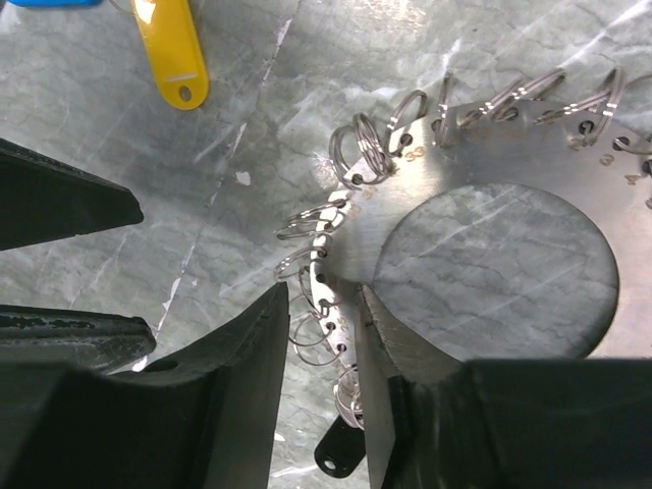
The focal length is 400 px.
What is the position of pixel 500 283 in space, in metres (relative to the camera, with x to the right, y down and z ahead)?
(0.064, 0.016, 0.152)

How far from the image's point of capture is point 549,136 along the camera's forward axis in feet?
0.424

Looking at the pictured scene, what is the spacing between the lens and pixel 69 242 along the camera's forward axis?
0.205 metres

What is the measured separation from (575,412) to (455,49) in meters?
0.124

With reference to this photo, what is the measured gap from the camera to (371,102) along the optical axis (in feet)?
0.460

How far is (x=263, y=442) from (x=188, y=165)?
0.116 meters

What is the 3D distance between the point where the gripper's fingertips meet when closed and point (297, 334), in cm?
4.7

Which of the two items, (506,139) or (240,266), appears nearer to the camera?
(506,139)

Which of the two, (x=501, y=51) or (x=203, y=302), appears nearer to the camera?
(x=501, y=51)

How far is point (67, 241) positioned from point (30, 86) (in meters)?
0.075

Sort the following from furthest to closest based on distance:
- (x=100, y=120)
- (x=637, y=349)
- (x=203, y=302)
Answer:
(x=203, y=302) → (x=100, y=120) → (x=637, y=349)

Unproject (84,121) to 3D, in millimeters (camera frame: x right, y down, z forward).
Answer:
(-110, -53, 175)

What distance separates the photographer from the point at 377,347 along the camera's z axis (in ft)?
0.285

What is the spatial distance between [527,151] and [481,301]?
5.9 cm

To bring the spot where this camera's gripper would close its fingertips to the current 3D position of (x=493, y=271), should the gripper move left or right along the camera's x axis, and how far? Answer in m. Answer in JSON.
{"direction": "right", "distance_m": 0.066}

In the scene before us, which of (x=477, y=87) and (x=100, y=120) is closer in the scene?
(x=477, y=87)

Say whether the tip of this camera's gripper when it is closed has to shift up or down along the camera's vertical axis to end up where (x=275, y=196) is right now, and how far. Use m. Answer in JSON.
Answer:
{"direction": "up", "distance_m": 0.037}

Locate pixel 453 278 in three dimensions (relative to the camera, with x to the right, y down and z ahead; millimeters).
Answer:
(47, 14, 156)

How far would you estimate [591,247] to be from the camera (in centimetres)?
13.9

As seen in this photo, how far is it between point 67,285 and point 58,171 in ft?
0.419

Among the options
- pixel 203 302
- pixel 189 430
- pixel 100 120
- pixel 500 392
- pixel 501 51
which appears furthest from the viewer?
pixel 203 302

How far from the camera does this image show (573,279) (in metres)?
0.144

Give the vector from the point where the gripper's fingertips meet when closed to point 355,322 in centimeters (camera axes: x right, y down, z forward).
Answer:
(1.5, 1.7, 2.6)

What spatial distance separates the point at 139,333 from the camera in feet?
0.337

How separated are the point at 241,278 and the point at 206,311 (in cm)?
3.0

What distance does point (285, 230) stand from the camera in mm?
168

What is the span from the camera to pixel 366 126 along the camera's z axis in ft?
0.472
